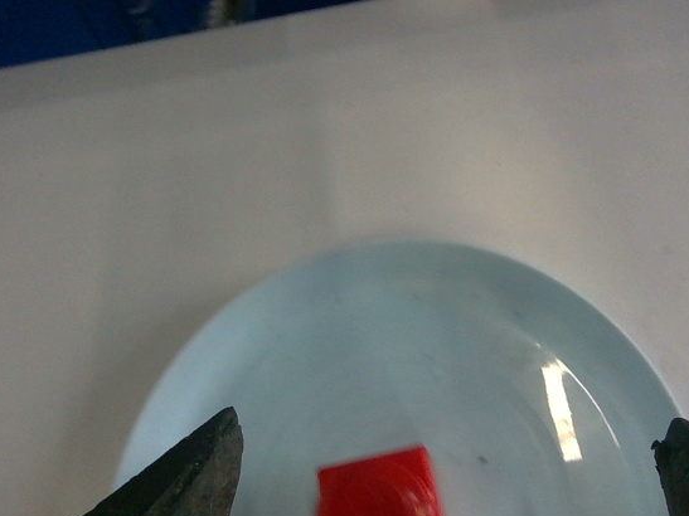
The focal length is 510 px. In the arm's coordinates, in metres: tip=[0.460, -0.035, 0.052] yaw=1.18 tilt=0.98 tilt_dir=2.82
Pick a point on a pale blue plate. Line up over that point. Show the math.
Pale blue plate: at (496, 340)
Spot straight below the gripper: (455, 479)
Error right in the picture ≈ 0.017 m
Error up in the picture ≈ 0.048 m
Picture right, in the arm's axes = (cos(yaw), sin(yaw)) = (cos(1.18), sin(1.18)) = (0.381, 0.925)
Picture up, in the arm's axes = (-sin(yaw), cos(yaw)) = (-0.925, 0.381)
Move = error right * picture right + error up * picture up = 0.017 * (0.381, 0.925) + 0.048 * (-0.925, 0.381) = (-0.038, 0.034) m
Target = tip + move = (0.460, -0.035) + (-0.038, 0.034) = (0.422, -0.001) m
Length of the move = sqrt((-0.038)^2 + 0.034^2) = 0.051 m
Already lined up (within 0.02 m)? 0.051 >= 0.02, so no
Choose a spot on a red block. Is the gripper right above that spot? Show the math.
Red block: at (379, 514)
Spot straight below the gripper: (455, 479)
Error right in the picture ≈ -0.016 m
Error up in the picture ≈ -0.015 m
Picture right, in the arm's axes = (cos(yaw), sin(yaw)) = (cos(1.18), sin(1.18)) = (0.381, 0.925)
Picture up, in the arm's axes = (-sin(yaw), cos(yaw)) = (-0.925, 0.381)
Move = error right * picture right + error up * picture up = -0.016 * (0.381, 0.925) + (-0.015) * (-0.925, 0.381) = (0.008, -0.021) m
Target = tip + move = (0.460, -0.035) + (0.008, -0.021) = (0.468, -0.056) m
Length of the move = sqrt(0.008^2 + (-0.021)^2) = 0.022 m
Lined up (within 0.02 m)? 0.022 >= 0.02, so no
